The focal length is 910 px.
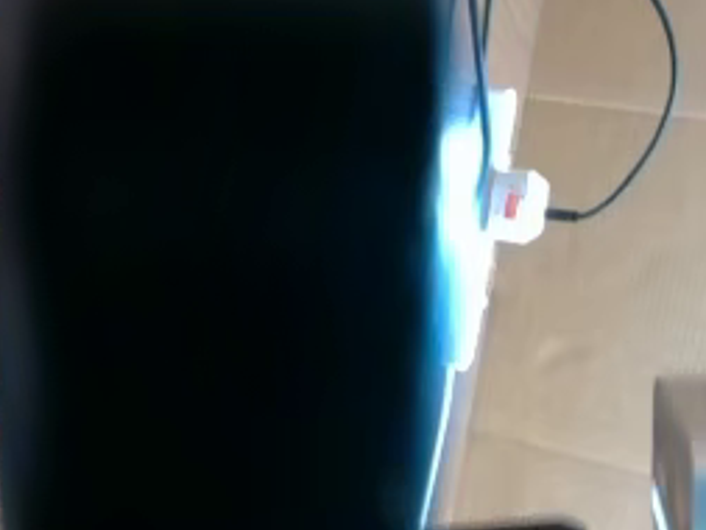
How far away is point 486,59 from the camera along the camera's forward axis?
0.69 metres

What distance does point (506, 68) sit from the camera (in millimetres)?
806

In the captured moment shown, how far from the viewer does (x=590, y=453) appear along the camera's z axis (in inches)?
41.54

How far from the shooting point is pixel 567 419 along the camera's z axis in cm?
105.9

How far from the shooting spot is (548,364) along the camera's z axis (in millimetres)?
1059

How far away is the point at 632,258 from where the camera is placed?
103.1 cm

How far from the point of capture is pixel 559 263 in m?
1.05
